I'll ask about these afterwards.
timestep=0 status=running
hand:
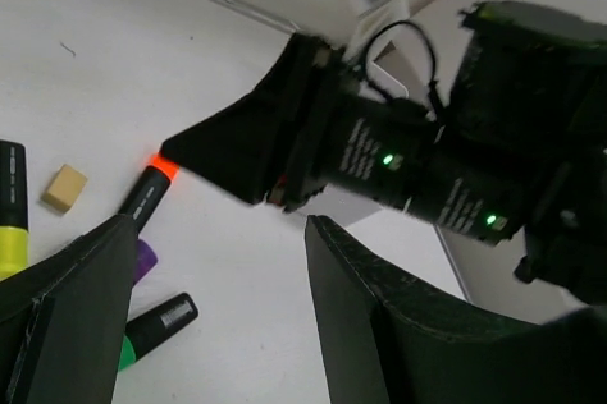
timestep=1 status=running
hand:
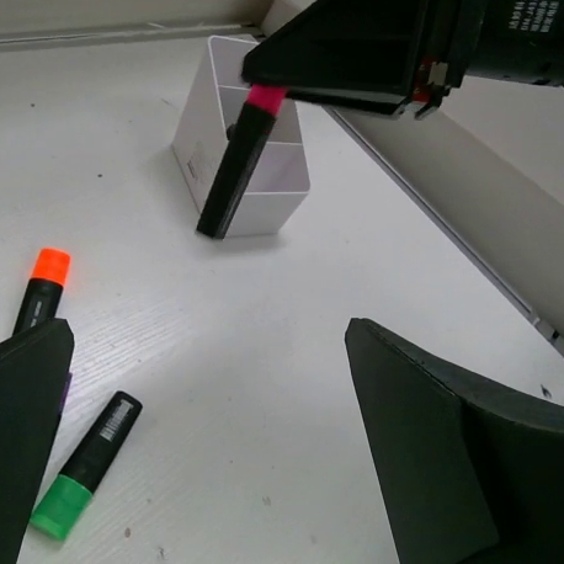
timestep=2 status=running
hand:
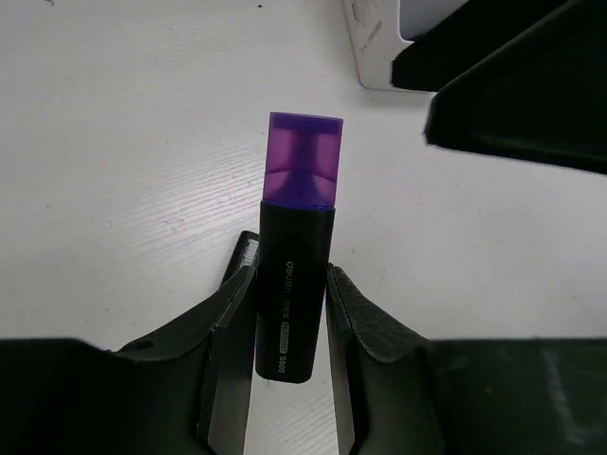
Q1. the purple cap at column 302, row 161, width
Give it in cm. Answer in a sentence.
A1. It's about 2.5 centimeters across.

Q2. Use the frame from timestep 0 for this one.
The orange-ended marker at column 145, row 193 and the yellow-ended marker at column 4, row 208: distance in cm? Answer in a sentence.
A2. They're about 12.0 centimeters apart.

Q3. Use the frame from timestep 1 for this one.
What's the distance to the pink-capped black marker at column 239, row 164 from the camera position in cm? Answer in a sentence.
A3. The camera is 25.1 centimeters from the pink-capped black marker at column 239, row 164.

